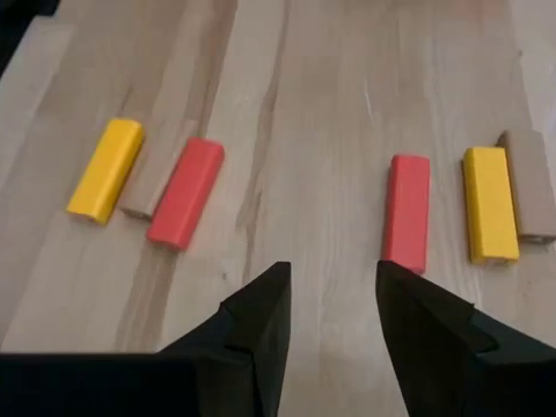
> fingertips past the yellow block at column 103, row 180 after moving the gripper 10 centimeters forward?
No.
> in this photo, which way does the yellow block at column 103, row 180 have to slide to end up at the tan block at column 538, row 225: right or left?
right
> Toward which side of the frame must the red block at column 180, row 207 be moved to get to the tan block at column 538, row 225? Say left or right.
right
